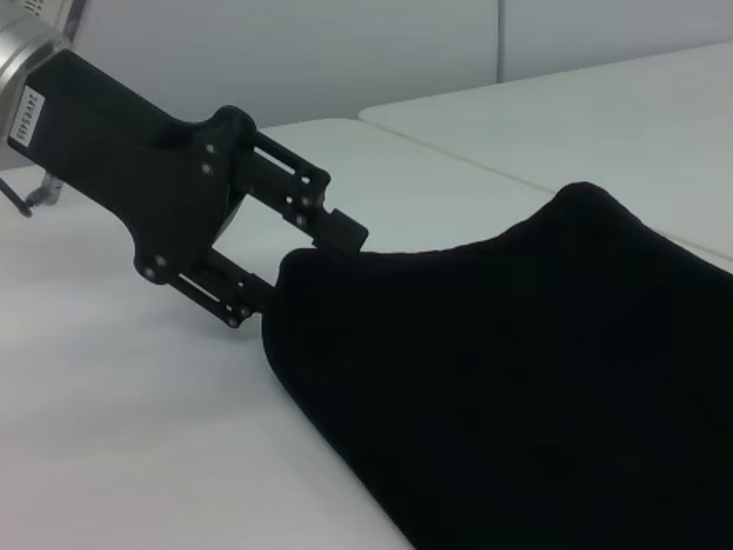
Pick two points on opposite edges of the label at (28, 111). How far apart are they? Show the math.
Real size ≈ 2.2 cm
Endpoints: (18, 142), (35, 91)
Size in the image = sqrt((35 - 18)^2 + (142 - 91)^2) = 54 px
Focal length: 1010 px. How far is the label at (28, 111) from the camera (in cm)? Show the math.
Distance = focal length * real size / size in the image = 1010 * 2.2 / 54 = 41.1 cm
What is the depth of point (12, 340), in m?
0.455
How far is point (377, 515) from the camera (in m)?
0.328
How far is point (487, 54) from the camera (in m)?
0.946
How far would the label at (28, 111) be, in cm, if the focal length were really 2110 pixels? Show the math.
Distance = focal length * real size / size in the image = 2110 * 2.2 / 54 = 86.0 cm
